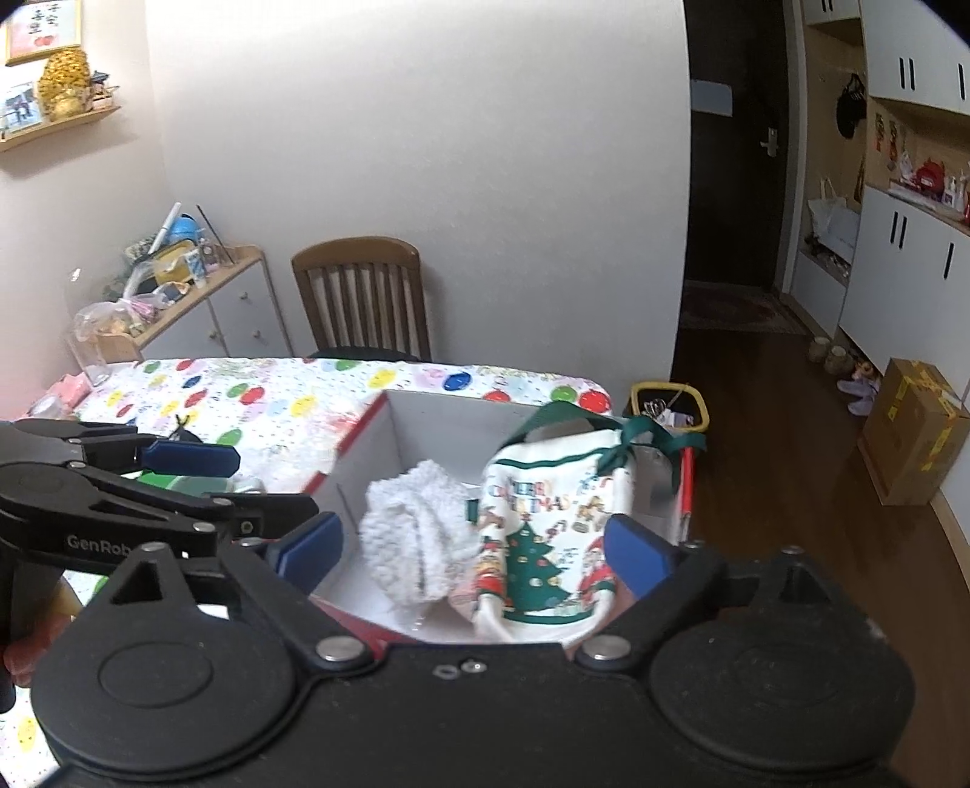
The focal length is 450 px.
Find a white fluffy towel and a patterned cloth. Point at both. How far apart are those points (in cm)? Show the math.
White fluffy towel: pixel (419, 540), depth ~ 33.3 cm
Patterned cloth: pixel (284, 411), depth ~ 60.0 cm
Offset across the image ~ 24.8 cm
Depth offset = 60.0 - 33.3 = 26.7 cm
Straight-line distance = sqrt(offset across the image**2 + depth offset**2) = sqrt(24.8**2 + 26.7**2) = 36.4 cm
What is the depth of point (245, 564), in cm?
7.7
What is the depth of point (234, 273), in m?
1.178
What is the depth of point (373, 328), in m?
1.382
